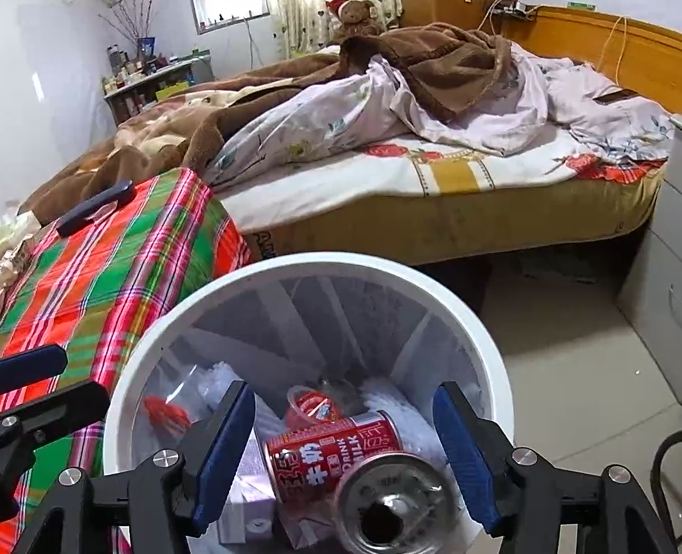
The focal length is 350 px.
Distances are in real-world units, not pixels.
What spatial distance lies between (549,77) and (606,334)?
33.36 inches

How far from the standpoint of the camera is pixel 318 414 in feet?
0.798

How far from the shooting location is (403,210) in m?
0.598

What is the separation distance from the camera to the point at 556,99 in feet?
2.555

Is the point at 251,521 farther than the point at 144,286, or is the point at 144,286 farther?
the point at 144,286

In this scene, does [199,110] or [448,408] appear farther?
[199,110]

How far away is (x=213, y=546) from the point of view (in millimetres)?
153

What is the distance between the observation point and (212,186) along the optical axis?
0.636 m

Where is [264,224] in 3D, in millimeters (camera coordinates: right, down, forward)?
(-133, -92, 598)

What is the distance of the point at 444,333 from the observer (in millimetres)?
212

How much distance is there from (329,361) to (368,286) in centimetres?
9.7

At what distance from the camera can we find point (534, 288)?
87.2 centimetres

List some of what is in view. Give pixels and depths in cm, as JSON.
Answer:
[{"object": "red drink can", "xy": [389, 516], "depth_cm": 11.8}]

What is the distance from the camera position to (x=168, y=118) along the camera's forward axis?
0.887m

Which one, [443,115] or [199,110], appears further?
[199,110]

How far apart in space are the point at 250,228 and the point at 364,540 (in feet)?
1.809

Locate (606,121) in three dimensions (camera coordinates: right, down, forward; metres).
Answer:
(0.694, -0.426, 0.651)

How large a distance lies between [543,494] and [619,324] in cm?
98.4
